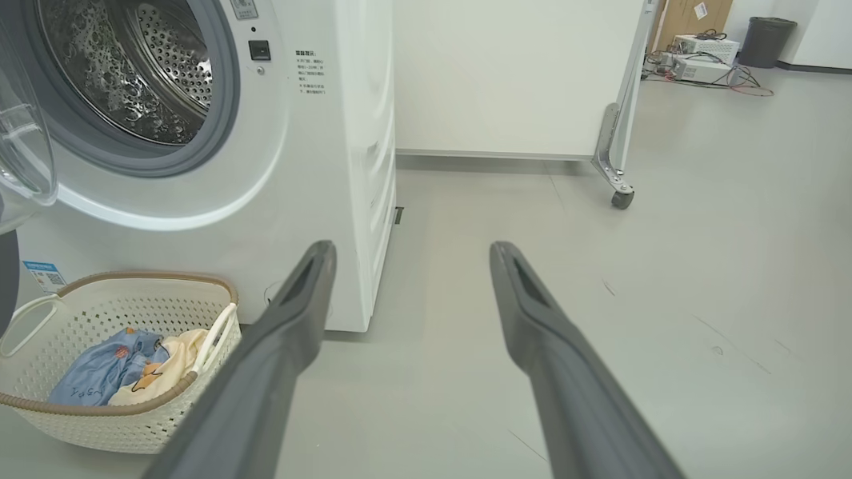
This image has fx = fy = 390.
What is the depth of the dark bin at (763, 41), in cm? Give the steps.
Physical size ≈ 22.8 cm
Endpoints: (745, 36), (783, 47)
Apparent size = √((783 − 745)² + (47 − 36)²) = 40 px
Depth = focal length × physical size ÷ apparent size = 390 × 22.8 ÷ 40 = 222.3 cm
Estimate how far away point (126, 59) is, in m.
0.684
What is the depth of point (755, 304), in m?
0.723
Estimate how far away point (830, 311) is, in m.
0.698
